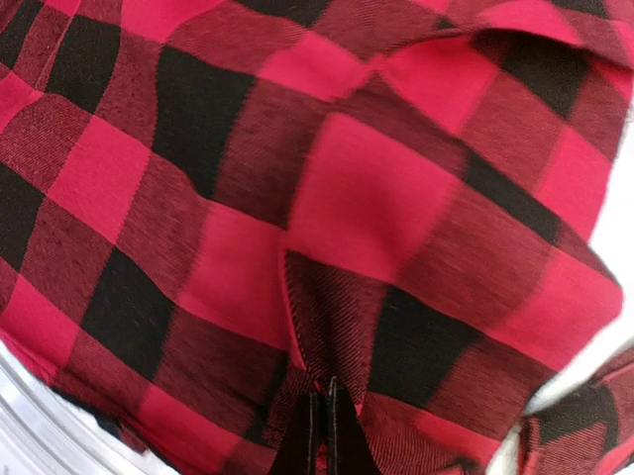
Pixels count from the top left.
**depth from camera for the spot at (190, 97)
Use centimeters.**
11.3cm from the camera.

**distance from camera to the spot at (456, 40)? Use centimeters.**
I'd say 11.2cm.

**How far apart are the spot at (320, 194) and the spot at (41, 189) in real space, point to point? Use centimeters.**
They're about 11.5cm apart.

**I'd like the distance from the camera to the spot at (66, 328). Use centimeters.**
The depth is 11.0cm.

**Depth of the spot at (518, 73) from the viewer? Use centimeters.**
Roughly 11.2cm from the viewpoint.

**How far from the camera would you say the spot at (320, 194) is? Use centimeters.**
Estimated at 11.1cm.

